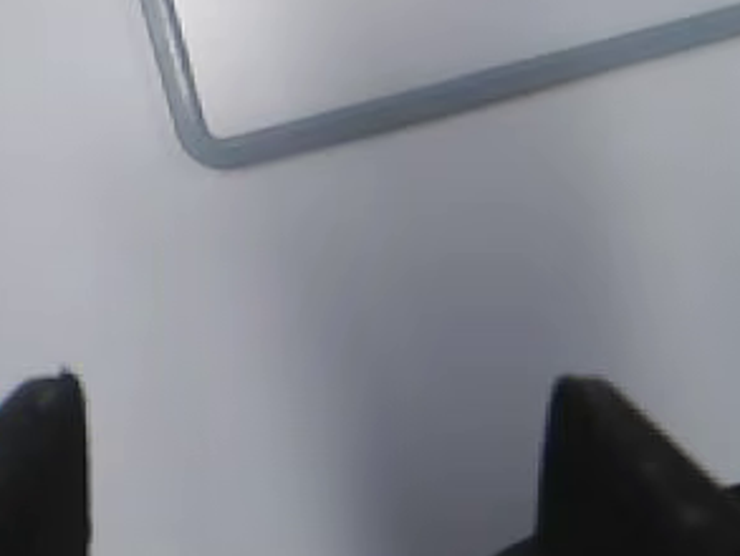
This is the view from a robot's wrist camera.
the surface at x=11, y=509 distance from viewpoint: 0.094 m
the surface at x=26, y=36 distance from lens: 0.313 m
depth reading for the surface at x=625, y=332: 0.337 m
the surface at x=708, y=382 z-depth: 0.340 m
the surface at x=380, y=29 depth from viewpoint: 0.313 m
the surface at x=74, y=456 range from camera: 0.113 m
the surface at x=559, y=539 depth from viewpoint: 0.116 m
